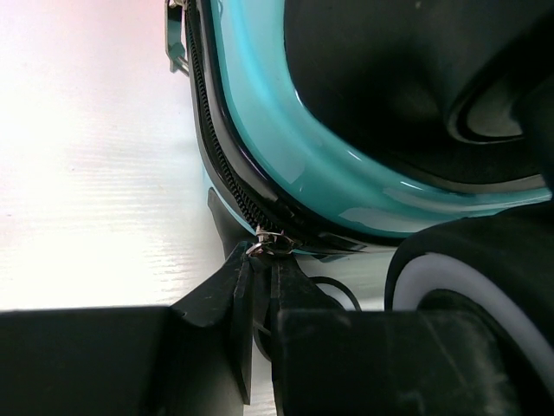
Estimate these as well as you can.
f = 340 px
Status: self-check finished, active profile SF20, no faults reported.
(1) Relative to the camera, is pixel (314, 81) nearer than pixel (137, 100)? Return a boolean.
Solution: true
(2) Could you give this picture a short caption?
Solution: Gripper beside a glossy teal and black object
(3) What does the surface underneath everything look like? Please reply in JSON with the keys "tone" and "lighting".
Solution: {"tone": "pale, whitish", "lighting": "bright"}
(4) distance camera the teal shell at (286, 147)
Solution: 4.0in
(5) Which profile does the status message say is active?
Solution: The active profile is SF20.
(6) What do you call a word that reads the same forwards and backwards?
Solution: A word that reads the same in both directions is called a palindrome.
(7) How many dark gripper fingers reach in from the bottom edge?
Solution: Two fingers
